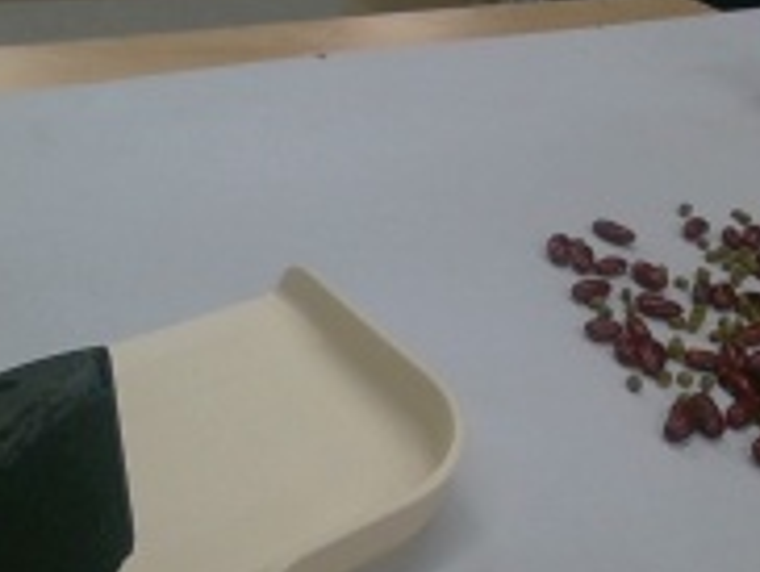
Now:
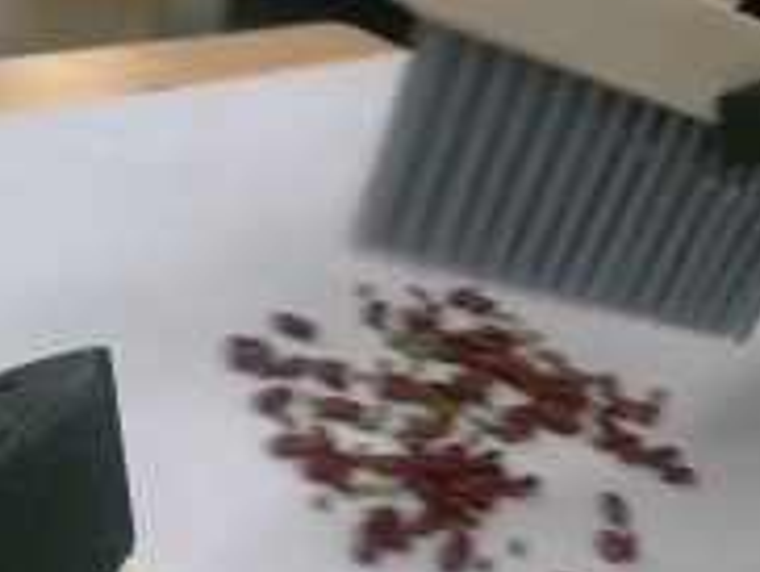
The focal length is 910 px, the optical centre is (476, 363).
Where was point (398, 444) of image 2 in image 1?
[714, 344]
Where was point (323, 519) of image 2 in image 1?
[634, 399]
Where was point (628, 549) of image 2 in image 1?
out of view
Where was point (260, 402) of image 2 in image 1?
[577, 293]
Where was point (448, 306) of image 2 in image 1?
out of view
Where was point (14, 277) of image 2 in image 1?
[363, 173]
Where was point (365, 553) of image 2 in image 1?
[674, 433]
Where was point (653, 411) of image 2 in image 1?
out of view
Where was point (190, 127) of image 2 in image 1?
[522, 66]
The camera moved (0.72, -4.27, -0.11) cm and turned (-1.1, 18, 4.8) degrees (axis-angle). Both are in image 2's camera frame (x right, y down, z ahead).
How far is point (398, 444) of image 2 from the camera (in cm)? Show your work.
In image 1: (714, 344)
Lens distortion: small
Corrected for the turn = (714, 344) rotated by (1.1, -18, -4.8) degrees = (420, 320)
Disparity in y = 320 - 444 = -124 px
Pixels from centre = 320 - 363 = -43 px
Depth = (focal length * move down - pixels from centre * move ahead) / disparity = (910 * (-4.27) - (-43) * (-0.11)) / (-124) = (-3885.7 - 4.73) / (-124) = -3890.43 / (-124) = 31.4 cm
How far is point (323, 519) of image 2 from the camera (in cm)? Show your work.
In image 1: (634, 399)
Lens distortion: small
Corrected for the turn = (634, 399) rotated by (1.1, -18, -4.8) degrees = (348, 380)
Disparity in y = 380 - 519 = -139 px
Pixels from centre = 380 - 363 = 17 px
Depth = (focal length * move down - pixels from centre * move ahead) / disparity = (910 * (-4.27) - 17 * (-0.11)) / (-139) = (-3885.7 - (-1.87)) / (-139) = -3883.83 / (-139) = 27.9 cm
